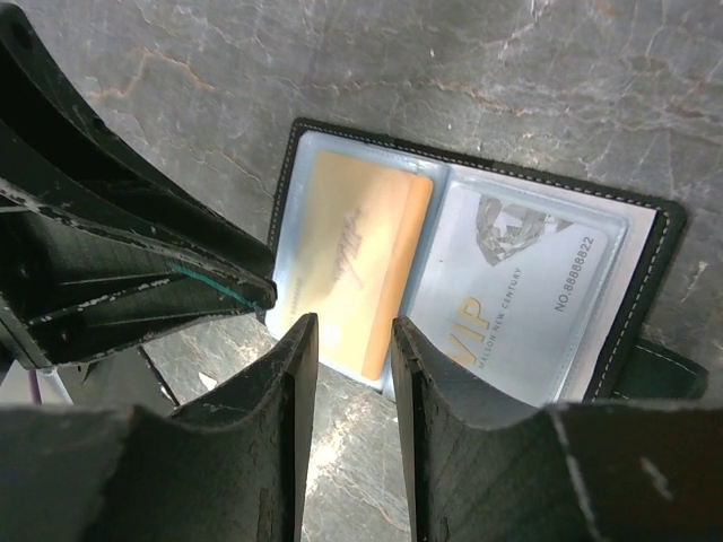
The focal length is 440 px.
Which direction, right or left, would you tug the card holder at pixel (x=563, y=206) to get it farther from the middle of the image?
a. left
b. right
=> b
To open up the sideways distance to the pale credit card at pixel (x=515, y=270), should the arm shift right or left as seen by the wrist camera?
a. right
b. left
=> b
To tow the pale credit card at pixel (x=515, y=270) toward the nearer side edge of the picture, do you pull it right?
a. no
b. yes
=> b
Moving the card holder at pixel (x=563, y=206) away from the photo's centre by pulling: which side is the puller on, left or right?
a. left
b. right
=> b
